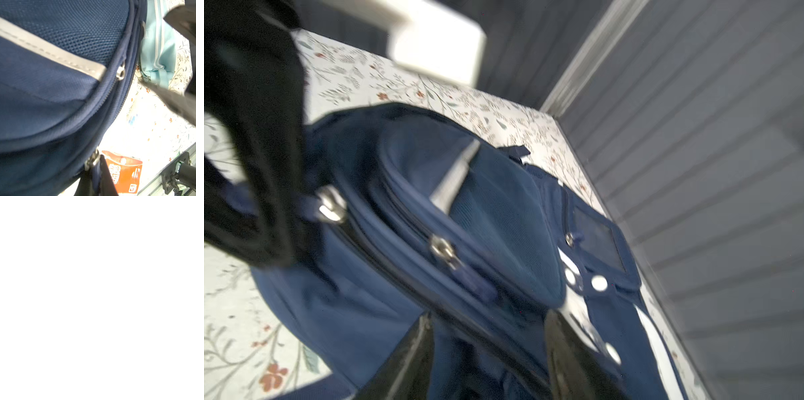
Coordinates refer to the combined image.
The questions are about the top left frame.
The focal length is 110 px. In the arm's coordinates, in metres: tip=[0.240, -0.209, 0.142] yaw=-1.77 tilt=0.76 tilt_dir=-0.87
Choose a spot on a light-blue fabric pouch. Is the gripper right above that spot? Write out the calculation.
Light-blue fabric pouch: pixel (158, 50)
Going straight down, the gripper lands at: (58, 134)
Gap right in the image ≈ 0.248 m
Gap up in the image ≈ 0.192 m
Image right, in the arm's axes = (cos(yaw), sin(yaw)) = (cos(-1.77), sin(-1.77)) = (-0.198, -0.980)
Image up, in the arm's axes = (-sin(yaw), cos(yaw)) = (0.980, -0.198)
Move = gap right · image right + gap up · image up = 0.248 · (-0.198, -0.980) + 0.192 · (0.980, -0.198) = (0.139, -0.281) m
Goal = tip + move = (0.240, -0.209) + (0.139, -0.281) = (0.379, -0.490) m
Distance to move = √(0.139² + (-0.281)²) = 0.313 m
Lined up (within 0.02 m)? 0.313 ≥ 0.02, so no
